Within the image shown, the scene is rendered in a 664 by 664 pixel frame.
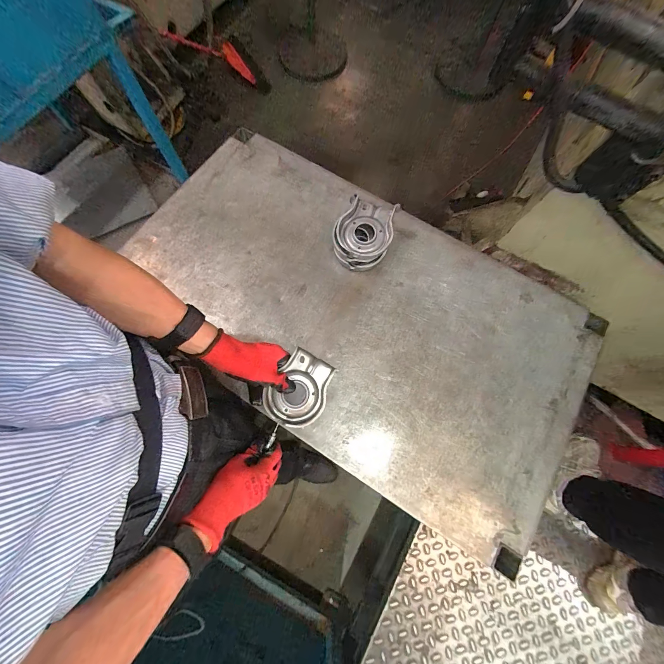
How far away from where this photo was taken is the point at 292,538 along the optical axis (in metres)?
1.140

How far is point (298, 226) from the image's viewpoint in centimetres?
61.4

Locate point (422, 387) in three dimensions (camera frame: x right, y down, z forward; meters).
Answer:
(0.164, 0.100, 0.515)

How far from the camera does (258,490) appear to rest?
41.5cm

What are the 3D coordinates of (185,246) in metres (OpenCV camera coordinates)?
(-0.300, -0.174, 0.586)

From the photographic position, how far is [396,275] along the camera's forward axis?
0.581m

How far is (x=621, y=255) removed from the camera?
50.2cm

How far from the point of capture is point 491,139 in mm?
459

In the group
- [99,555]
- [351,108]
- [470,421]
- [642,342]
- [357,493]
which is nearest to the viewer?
[99,555]

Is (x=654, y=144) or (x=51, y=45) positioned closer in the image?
(x=654, y=144)

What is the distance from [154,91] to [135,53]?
0.145 m

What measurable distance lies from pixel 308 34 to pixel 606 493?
2330 mm

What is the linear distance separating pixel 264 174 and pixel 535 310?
639 mm

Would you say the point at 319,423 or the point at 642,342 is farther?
the point at 642,342

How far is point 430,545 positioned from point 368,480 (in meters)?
0.569

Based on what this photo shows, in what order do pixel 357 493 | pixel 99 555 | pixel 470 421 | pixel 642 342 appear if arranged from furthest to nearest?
pixel 357 493 → pixel 642 342 → pixel 470 421 → pixel 99 555

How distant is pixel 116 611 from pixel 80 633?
2.7cm

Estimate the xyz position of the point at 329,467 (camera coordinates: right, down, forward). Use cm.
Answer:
(-1.0, 55.7, 117.8)

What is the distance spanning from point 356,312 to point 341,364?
4.23 inches

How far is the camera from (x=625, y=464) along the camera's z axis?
0.812 meters

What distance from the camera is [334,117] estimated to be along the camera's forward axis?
179.8cm

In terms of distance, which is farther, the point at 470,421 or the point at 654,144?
the point at 470,421

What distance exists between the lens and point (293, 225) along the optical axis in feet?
2.013
